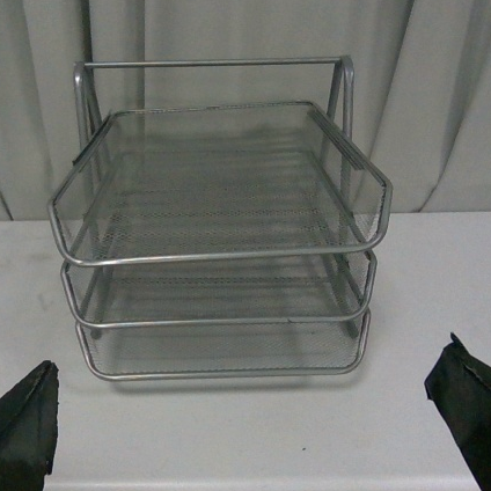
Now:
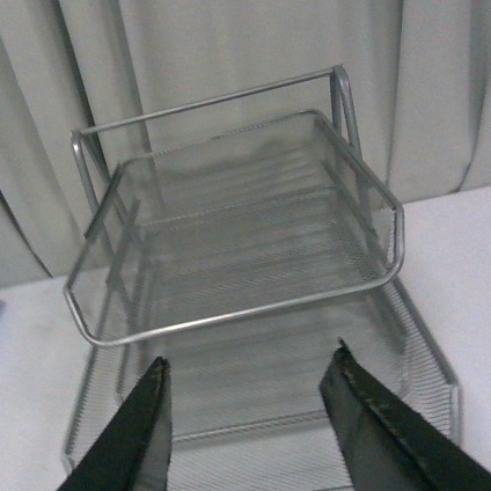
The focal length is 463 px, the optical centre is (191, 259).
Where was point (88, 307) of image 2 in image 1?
[67, 227]
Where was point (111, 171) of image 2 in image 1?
[103, 118]
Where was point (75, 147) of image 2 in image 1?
[77, 78]
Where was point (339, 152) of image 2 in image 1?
[330, 138]
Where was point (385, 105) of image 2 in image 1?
[372, 113]
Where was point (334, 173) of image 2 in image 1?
[318, 163]
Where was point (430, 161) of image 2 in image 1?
[401, 176]
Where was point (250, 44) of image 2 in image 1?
[262, 23]
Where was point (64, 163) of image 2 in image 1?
[53, 101]
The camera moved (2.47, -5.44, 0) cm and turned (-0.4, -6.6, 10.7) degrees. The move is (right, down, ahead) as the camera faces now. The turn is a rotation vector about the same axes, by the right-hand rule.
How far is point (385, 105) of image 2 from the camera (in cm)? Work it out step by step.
In image 1: (372, 113)
Lens distortion: small
With the camera's turn undone = (372, 113) rotated by (0.4, 6.6, -10.7) degrees = (404, 64)
Disparity in y = 64 - 105 = -41 px
Pixels from centre = 64 - 259 = -195 px
Depth = (focal length · move down - pixels from centre · move ahead) / disparity = (463 · (-5.44) - (-195) · 0) / (-41) = (-2518.72 - 0) / (-41) = -2518.72 / (-41) = 61.4 cm
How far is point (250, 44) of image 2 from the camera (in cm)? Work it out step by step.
In image 1: (262, 23)
Lens distortion: small
With the camera's turn undone = (262, 23) rotated by (0.4, 6.6, -10.7) degrees = (271, 0)
Disparity in y = 0 - 44 = -44 px
Pixels from centre = 0 - 259 = -259 px
Depth = (focal length · move down - pixels from centre · move ahead) / disparity = (463 · (-5.44) - (-259) · 0) / (-44) = (-2518.72 - 0) / (-44) = -2518.72 / (-44) = 57.2 cm
